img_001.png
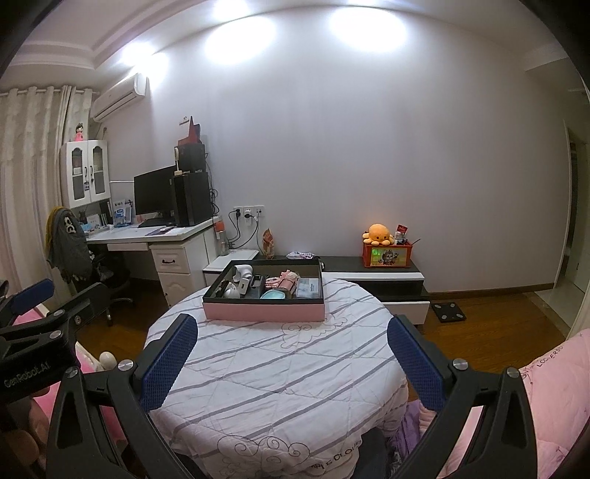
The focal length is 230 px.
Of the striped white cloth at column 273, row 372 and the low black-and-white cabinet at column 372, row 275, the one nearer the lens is the striped white cloth.
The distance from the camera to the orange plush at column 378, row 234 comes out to 1.40 m.
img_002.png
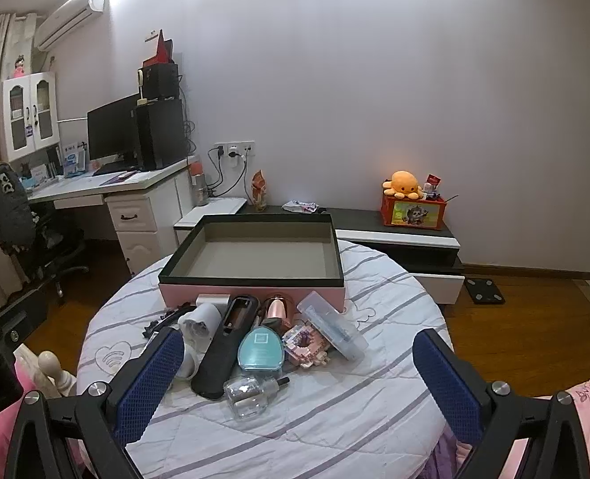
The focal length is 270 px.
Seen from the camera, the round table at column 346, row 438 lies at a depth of 0.22 m.
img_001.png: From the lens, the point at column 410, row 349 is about 0.08 m away.
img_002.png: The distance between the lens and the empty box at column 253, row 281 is 0.37 m.
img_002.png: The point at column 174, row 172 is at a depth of 1.35 m.
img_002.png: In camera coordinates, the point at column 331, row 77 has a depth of 1.26 m.
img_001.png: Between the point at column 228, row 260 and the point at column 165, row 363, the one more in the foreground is the point at column 165, row 363.
